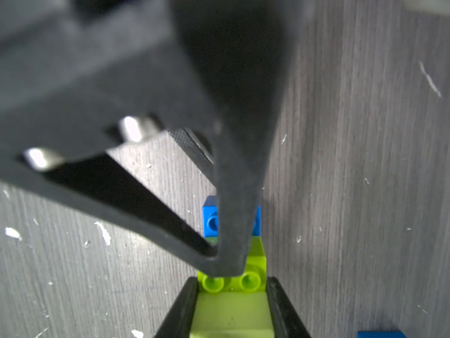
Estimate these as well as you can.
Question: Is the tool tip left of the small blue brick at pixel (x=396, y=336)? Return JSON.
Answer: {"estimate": true}

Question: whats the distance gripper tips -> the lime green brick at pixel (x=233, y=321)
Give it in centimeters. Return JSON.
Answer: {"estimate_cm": 2.0}

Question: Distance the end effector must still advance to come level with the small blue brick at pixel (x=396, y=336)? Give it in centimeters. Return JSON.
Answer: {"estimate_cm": 1.2}

